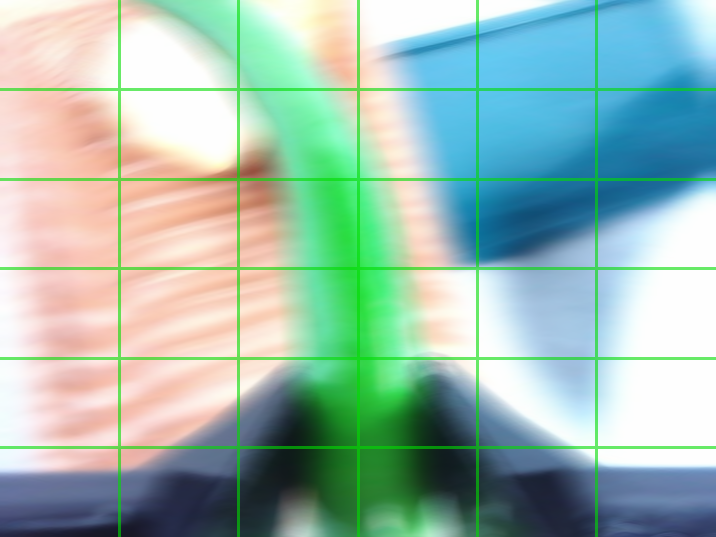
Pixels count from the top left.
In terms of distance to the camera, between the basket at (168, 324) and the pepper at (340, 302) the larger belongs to the basket.
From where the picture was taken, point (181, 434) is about 0.270 meters away.
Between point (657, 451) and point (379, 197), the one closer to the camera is point (379, 197).
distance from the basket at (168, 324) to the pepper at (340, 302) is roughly 0.209 meters
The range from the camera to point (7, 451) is 0.271 meters.
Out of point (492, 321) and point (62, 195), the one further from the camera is point (492, 321).
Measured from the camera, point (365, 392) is 0.102 meters away.
